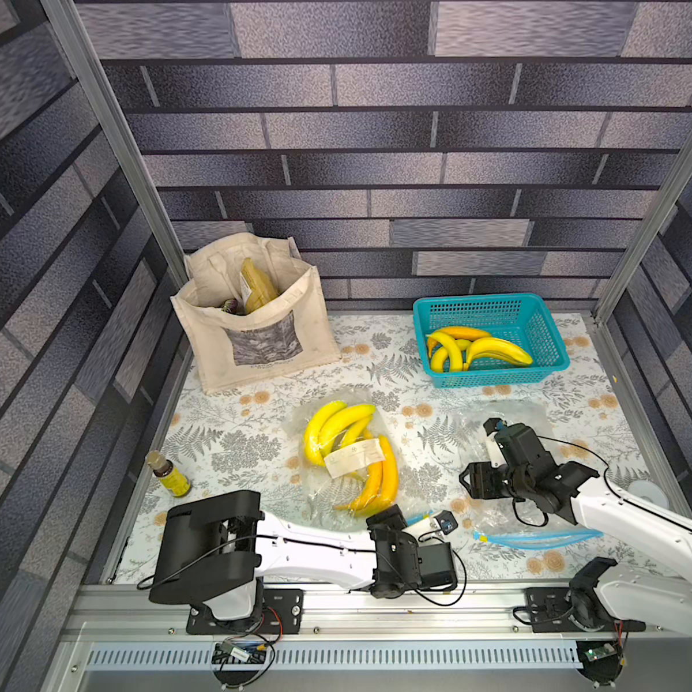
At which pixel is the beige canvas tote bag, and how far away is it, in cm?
(294, 332), 98.7 cm
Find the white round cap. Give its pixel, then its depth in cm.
(647, 489), 84.4 cm
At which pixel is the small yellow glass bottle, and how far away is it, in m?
(175, 480), 0.840 m
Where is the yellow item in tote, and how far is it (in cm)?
(263, 289), 95.7 cm
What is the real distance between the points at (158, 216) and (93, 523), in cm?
68.0
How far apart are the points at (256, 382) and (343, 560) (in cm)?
65.2
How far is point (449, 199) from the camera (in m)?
1.01
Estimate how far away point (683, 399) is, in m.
0.94
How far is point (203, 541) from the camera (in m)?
0.47
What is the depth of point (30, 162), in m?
0.66
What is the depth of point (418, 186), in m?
0.98
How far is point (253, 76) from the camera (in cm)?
80.0
